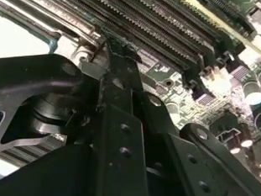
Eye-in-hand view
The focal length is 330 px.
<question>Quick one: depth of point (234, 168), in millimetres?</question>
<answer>109 millimetres.</answer>
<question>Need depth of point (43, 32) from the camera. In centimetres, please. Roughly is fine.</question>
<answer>15 centimetres.</answer>
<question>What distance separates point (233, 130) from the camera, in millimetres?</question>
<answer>181 millimetres.</answer>
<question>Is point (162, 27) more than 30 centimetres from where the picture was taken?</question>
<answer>Nope.</answer>
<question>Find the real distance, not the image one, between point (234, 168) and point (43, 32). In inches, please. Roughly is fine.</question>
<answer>4 inches.</answer>
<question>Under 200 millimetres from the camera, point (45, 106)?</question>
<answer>Yep.</answer>
